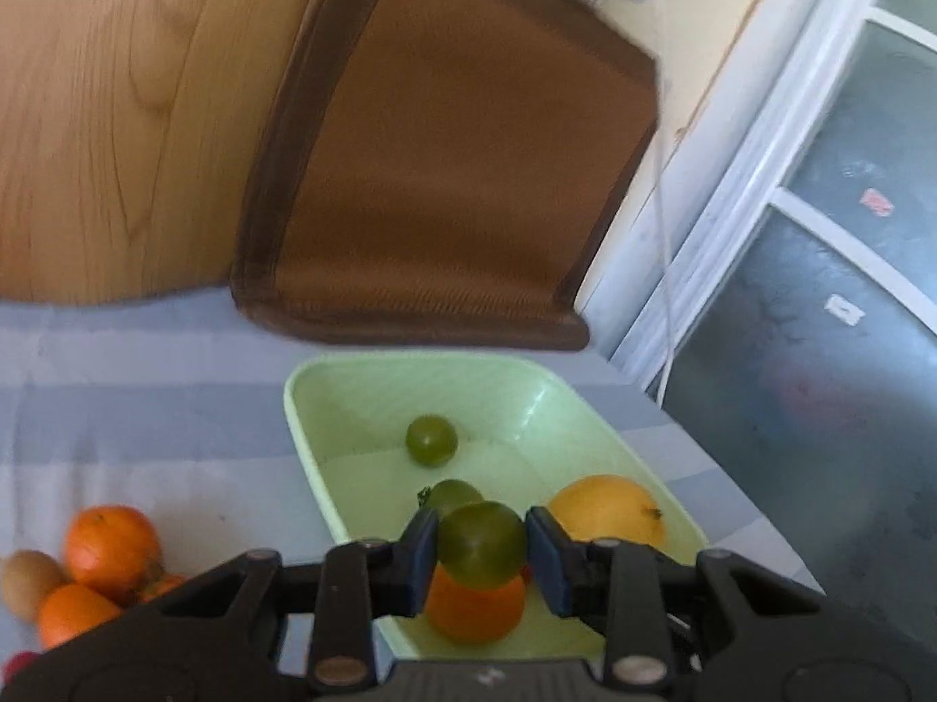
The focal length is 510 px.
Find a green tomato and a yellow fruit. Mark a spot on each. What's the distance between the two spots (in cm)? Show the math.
Green tomato: at (481, 536), depth ≈ 13.6 cm
Yellow fruit: at (606, 509), depth ≈ 21.1 cm
Offset across the image ≈ 5.3 cm
Depth offset = 21.1 - 13.6 = 7.5 cm
Straight-line distance = √(offset across the image² + depth offset²) = √(5.3² + 7.5²) = 9.2 cm
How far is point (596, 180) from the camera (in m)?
0.463
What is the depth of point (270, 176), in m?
0.301
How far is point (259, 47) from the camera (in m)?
0.228
